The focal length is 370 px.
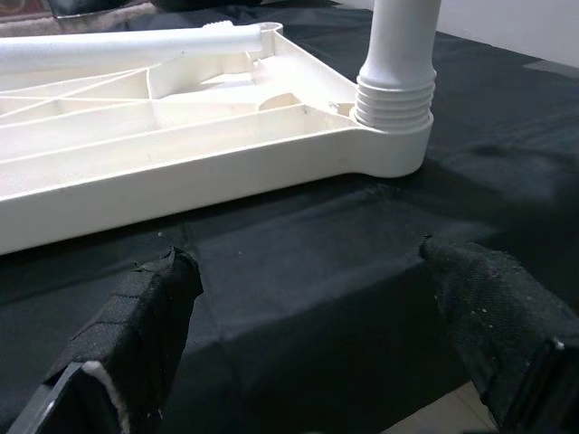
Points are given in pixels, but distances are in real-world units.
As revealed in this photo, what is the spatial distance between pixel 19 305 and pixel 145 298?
6.01 inches

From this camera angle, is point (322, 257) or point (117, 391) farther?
point (322, 257)

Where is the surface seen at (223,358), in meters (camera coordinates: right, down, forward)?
(-0.031, 0.065, 0.167)

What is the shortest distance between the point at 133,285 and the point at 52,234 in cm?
15.7

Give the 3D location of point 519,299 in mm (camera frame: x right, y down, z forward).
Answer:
(43, 15, 68)

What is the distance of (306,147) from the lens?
22.5 cm

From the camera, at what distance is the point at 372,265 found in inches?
7.62

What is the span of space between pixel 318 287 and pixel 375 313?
3.2 centimetres

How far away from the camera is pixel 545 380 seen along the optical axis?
61 millimetres

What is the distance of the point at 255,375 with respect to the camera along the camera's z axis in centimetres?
16.9

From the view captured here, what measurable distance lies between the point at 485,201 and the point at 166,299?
20.9 centimetres

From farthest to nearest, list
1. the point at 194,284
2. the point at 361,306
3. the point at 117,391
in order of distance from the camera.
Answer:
the point at 361,306
the point at 194,284
the point at 117,391

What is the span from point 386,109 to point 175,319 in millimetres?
183

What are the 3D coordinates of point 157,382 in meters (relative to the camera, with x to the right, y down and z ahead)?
(-0.027, 0.034, 0.075)

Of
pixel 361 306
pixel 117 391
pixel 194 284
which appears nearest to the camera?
pixel 117 391

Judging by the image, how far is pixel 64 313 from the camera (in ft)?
0.578

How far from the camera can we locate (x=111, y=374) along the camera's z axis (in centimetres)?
6.0

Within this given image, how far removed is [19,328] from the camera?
6.73 inches

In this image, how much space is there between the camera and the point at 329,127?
0.811ft

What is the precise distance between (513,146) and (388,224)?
14.0cm

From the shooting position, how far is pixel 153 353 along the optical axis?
0.239ft

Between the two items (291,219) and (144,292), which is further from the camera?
(291,219)

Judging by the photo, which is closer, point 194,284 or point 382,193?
point 194,284
